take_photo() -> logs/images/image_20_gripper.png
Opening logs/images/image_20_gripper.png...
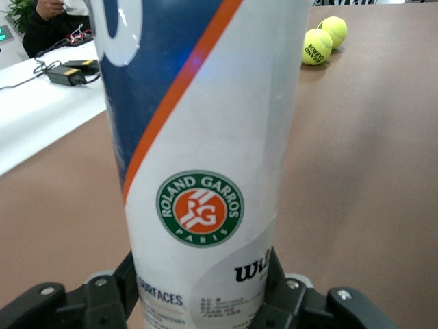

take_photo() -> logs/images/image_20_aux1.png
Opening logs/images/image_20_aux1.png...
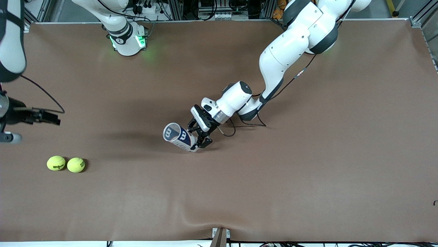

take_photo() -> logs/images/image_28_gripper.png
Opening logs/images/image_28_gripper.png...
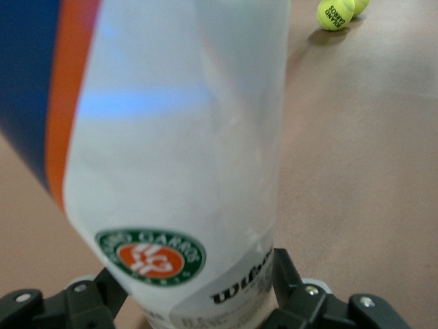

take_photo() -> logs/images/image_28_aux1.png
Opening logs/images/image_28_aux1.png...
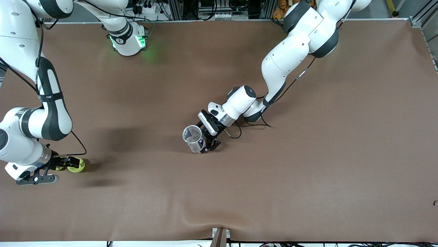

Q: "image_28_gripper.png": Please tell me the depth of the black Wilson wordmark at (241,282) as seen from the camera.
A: Roughly 9.4 cm.
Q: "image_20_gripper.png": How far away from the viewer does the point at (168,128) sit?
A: Somewhere near 7.2 cm.
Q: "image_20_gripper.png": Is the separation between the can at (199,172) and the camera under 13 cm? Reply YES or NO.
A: YES
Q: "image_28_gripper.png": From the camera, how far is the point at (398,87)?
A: The point at (398,87) sits about 35.1 cm away.
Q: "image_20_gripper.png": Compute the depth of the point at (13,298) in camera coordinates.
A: 24.6 cm or so.
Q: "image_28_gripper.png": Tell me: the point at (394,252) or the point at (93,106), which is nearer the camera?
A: I'd say the point at (93,106).
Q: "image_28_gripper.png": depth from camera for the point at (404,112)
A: Somewhere near 30.8 cm.
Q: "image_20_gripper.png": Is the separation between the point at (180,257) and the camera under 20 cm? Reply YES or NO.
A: YES
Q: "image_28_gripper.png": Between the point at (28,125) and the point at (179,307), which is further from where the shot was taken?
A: The farther one is the point at (179,307).
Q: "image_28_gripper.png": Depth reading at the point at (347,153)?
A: 26.6 cm or so.
